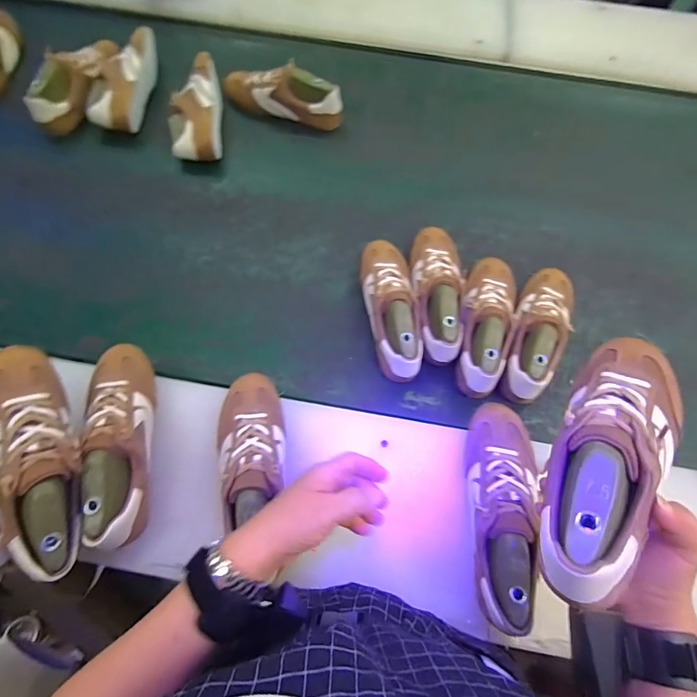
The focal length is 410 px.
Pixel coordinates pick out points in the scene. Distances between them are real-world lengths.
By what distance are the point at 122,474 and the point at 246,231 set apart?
0.463 metres

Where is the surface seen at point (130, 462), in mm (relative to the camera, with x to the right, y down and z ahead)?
(-257, 134, 481)

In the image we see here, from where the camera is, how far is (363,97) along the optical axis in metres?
0.885

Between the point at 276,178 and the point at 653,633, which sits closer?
the point at 653,633

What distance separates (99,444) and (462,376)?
19.27 inches

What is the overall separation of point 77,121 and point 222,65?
0.357m

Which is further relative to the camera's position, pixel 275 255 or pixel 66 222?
pixel 66 222

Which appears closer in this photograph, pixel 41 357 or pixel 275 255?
pixel 41 357

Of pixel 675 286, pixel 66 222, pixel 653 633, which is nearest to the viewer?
pixel 653 633

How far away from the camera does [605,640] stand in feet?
1.049

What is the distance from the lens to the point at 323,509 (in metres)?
0.321

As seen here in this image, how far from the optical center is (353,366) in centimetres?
65.3

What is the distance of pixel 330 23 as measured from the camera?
99.1 centimetres

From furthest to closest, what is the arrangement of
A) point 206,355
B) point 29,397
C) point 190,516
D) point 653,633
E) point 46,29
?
point 46,29 > point 206,355 > point 190,516 > point 29,397 > point 653,633

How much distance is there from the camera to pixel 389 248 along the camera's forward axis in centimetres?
70.8

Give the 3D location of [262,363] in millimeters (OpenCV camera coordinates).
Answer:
(-138, 23, 652)

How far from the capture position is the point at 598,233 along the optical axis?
2.448ft

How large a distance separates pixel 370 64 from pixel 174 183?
527mm

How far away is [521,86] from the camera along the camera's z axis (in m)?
0.825

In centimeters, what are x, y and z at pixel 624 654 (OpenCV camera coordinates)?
(21.6, 23.9, 31.9)

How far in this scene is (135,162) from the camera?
853mm

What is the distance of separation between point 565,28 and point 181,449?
120.5cm

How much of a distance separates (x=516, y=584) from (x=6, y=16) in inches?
58.33
